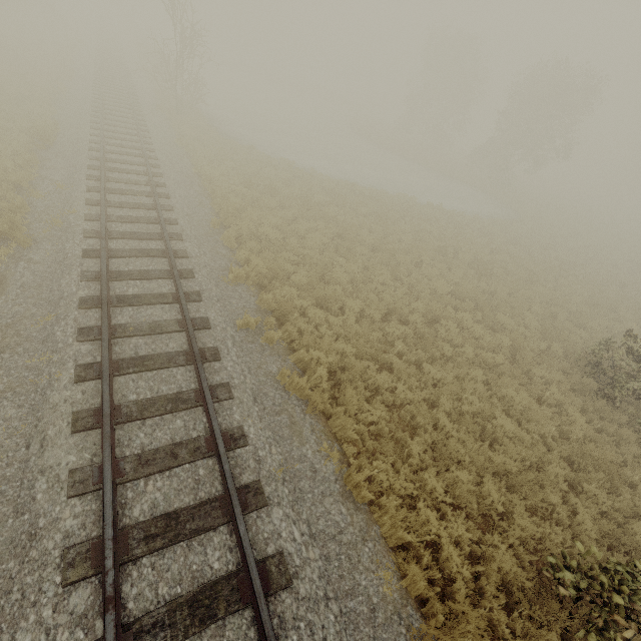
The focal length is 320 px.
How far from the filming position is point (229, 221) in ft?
39.9

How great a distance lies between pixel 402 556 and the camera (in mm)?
5324

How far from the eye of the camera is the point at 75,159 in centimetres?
1212

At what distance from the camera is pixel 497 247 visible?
61.4 feet

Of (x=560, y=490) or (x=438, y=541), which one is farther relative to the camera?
(x=560, y=490)

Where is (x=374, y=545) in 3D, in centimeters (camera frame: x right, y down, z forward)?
(85, 358, 511)

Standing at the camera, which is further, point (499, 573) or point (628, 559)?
point (628, 559)

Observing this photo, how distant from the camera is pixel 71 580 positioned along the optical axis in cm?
372

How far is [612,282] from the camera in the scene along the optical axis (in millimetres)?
20000

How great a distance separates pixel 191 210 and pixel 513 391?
1200 cm

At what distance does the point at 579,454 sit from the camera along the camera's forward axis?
8.06 m

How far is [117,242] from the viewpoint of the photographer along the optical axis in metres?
8.86

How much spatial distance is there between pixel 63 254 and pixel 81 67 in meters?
26.4

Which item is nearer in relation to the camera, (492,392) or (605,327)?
(492,392)

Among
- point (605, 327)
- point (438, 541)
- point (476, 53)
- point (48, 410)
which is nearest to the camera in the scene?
point (48, 410)

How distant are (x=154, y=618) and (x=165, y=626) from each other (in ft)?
0.51

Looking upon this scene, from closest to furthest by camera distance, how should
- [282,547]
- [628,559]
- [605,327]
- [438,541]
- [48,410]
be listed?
[282,547], [48,410], [438,541], [628,559], [605,327]

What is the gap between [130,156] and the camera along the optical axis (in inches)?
535

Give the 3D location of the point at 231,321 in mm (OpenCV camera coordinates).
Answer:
(-2208, 12, 7984)
